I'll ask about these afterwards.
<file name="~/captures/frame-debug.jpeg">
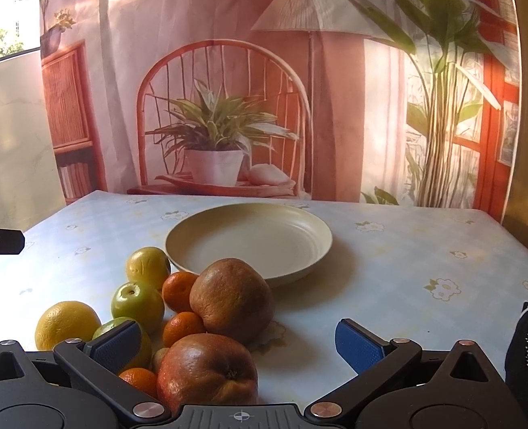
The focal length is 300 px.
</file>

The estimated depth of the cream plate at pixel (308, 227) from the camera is 0.389 meters.
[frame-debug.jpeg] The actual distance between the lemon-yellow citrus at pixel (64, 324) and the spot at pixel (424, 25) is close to 0.744 meters.
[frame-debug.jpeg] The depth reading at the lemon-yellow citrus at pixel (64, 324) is 0.176 meters.
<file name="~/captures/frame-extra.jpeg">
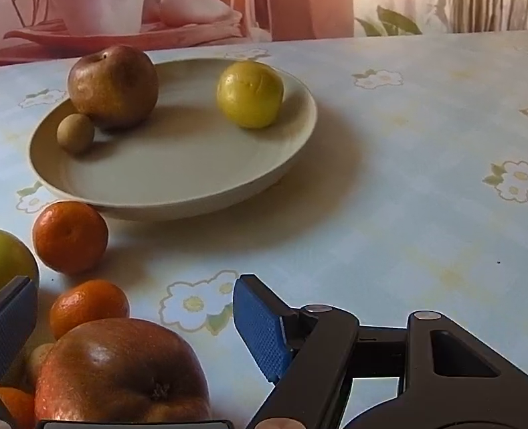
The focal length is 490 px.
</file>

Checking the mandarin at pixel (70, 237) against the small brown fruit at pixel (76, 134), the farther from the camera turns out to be the small brown fruit.
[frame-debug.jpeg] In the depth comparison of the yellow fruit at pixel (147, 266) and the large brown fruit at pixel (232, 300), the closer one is the large brown fruit.
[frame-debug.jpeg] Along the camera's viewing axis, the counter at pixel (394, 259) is 0.342 meters out.
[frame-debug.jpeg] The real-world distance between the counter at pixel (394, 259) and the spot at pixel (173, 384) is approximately 0.295 meters.
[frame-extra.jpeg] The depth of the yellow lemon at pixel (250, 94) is 0.324 meters.
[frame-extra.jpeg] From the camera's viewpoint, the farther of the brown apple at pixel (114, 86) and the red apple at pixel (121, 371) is the brown apple.
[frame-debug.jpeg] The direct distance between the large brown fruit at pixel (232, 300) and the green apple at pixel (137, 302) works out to 0.083 meters.
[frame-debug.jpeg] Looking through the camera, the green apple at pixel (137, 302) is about 0.221 meters away.
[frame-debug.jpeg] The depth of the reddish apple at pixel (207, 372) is 0.136 meters.
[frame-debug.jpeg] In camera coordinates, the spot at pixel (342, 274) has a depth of 0.317 meters.
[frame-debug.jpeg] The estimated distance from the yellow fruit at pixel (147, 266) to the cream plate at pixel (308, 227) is 0.208 meters.
